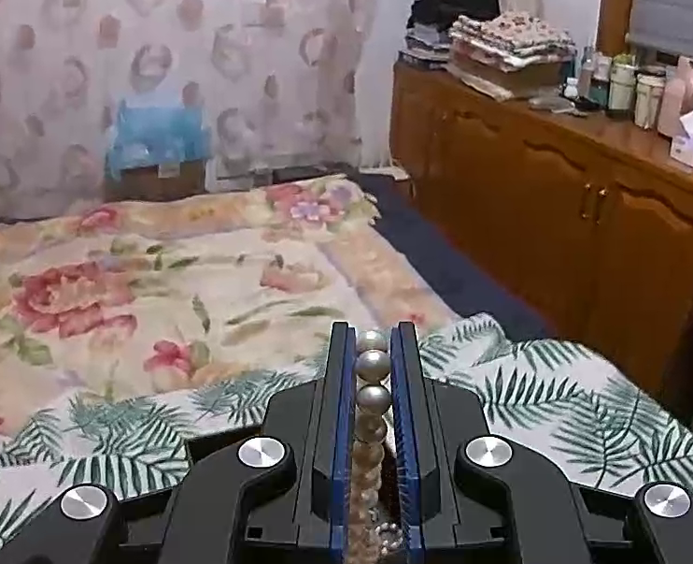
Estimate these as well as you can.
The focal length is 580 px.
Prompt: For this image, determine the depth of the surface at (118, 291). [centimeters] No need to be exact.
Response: 112 centimeters.

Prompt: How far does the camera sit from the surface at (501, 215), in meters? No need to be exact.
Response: 1.87 meters.

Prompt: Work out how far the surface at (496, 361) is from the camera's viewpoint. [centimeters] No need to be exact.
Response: 54 centimeters.

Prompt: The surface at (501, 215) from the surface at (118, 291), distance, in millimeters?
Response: 1262 millimeters.

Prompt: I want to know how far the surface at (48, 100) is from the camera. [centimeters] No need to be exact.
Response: 177 centimeters.

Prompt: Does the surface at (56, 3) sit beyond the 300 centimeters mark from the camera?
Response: No.

